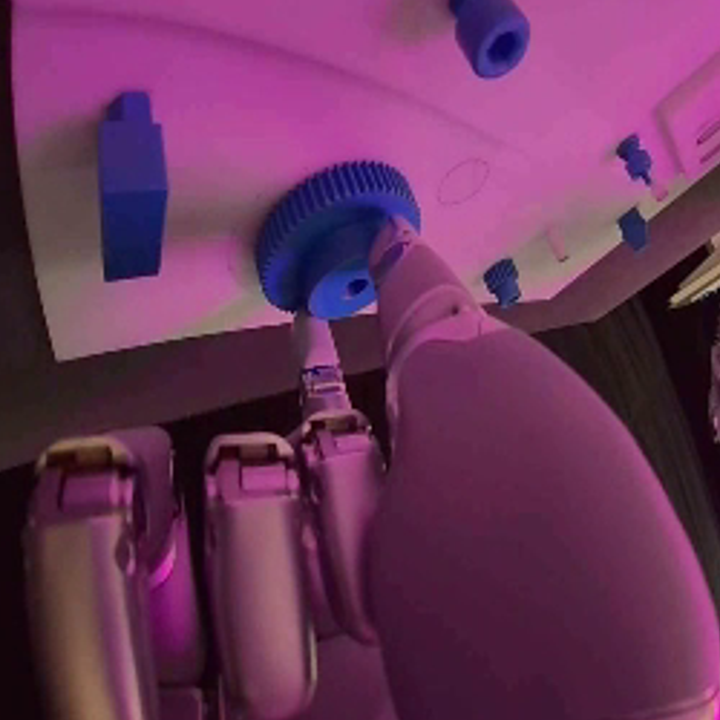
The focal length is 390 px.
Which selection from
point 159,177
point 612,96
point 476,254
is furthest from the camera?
point 476,254

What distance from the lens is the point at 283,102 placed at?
88 mm

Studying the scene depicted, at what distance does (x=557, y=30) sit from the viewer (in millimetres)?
89

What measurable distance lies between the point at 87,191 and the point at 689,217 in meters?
0.497

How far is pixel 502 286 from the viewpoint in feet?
0.750

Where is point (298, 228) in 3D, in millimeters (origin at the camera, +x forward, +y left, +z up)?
(116, 19, 32)

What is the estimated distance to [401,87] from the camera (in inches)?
3.69

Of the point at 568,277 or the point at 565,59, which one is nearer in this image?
the point at 565,59

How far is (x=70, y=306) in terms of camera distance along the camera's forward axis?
11.4 centimetres

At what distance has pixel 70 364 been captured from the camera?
0.452 ft

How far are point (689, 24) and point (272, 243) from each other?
16.5 centimetres

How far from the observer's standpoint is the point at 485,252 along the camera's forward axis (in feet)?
0.679

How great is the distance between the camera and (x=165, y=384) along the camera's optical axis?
0.191 m

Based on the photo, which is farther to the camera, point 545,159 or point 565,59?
point 545,159

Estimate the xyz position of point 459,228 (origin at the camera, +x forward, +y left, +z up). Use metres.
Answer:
(0.176, -0.046, 0.050)

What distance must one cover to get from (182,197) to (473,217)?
12.5 centimetres

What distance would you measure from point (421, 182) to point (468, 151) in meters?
0.019

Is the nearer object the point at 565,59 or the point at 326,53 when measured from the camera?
the point at 326,53

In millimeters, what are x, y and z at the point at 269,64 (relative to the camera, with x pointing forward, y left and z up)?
(78, 21, 53)

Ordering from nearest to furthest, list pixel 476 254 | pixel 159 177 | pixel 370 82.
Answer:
pixel 159 177 → pixel 370 82 → pixel 476 254

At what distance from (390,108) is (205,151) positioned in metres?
0.050

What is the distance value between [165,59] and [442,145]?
87 millimetres

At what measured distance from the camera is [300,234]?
0.118 meters
